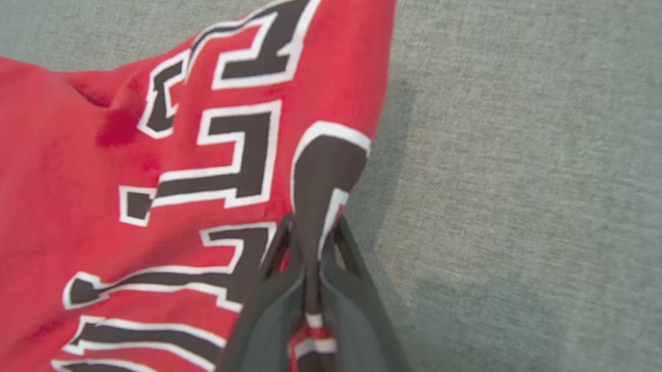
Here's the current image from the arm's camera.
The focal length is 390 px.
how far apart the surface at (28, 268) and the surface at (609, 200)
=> About 8.2 in.
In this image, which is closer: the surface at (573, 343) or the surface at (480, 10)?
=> The surface at (573, 343).
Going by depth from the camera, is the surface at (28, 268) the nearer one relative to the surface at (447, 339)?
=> No.
